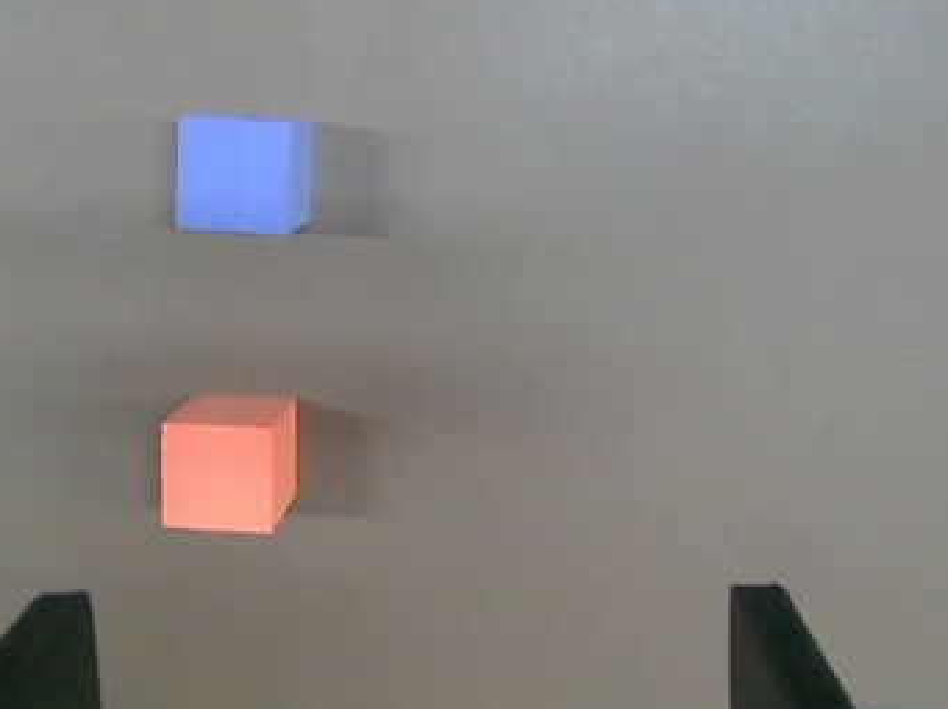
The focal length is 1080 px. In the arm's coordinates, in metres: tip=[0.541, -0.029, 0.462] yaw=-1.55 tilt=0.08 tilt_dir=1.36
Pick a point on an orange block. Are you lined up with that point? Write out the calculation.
Orange block: pixel (229, 446)
Spot straight below the gripper: (519, 240)
Error right in the picture ~ -0.158 m
Error up in the picture ~ -0.106 m
Picture right, in the arm's axes = (cos(yaw), sin(yaw)) = (cos(-1.55), sin(-1.55)) = (0.021, -1.000)
Picture up, in the arm's axes = (-sin(yaw), cos(yaw)) = (1.000, 0.021)
Move = error right * picture right + error up * picture up = -0.158 * (0.021, -1.000) + (-0.106) * (1.000, 0.021) = (-0.109, 0.156) m
Target = tip + move = (0.541, -0.029) + (-0.109, 0.156) = (0.432, 0.127) m
Distance to move = sqrt((-0.109)**2 + 0.156**2) = 0.190 m
Lined up (within 0.02 m)? 0.190 >= 0.02, so no
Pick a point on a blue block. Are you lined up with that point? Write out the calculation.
Blue block: pixel (240, 168)
Spot straight below the gripper: (519, 240)
Error right in the picture ~ -0.144 m
Error up in the picture ~ 0.046 m
Picture right, in the arm's axes = (cos(yaw), sin(yaw)) = (cos(-1.55), sin(-1.55)) = (0.021, -1.000)
Picture up, in the arm's axes = (-sin(yaw), cos(yaw)) = (1.000, 0.021)
Move = error right * picture right + error up * picture up = -0.144 * (0.021, -1.000) + 0.046 * (1.000, 0.021) = (0.043, 0.145) m
Target = tip + move = (0.541, -0.029) + (0.043, 0.145) = (0.584, 0.116) m
Distance to move = sqrt(0.043**2 + 0.145**2) = 0.151 m
Lined up (within 0.02 m)? 0.151 >= 0.02, so no
